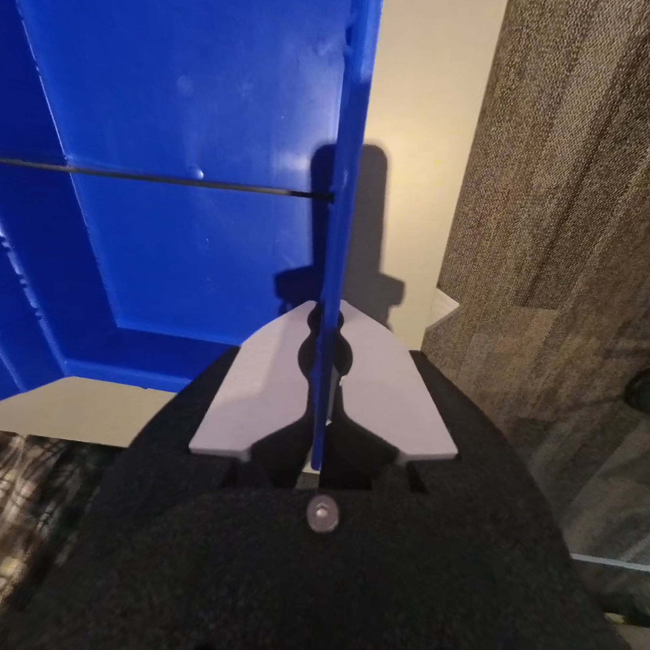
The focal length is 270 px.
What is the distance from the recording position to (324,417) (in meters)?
0.14

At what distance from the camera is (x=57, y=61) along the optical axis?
15.6cm

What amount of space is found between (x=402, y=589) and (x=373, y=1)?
12.1cm

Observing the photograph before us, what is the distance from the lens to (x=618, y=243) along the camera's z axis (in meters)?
0.81

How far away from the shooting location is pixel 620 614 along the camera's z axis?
1.71m

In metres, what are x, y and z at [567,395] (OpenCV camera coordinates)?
(0.962, 0.280, 1.083)

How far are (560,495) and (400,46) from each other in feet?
6.34

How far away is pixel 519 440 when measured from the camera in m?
1.22

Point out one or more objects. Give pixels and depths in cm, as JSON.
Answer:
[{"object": "black strip", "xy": [158, 179], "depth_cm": 17.9}]

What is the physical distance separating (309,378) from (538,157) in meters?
0.96

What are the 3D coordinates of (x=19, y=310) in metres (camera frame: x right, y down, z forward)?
(-0.195, -0.009, 0.174)

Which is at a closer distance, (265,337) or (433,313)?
(265,337)

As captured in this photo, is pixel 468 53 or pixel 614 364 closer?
pixel 468 53

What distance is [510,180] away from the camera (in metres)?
0.78

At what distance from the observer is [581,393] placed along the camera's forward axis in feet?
3.52

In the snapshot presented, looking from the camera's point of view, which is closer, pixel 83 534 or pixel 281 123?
pixel 83 534

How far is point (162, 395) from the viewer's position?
0.932ft

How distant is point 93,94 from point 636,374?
61.96 inches
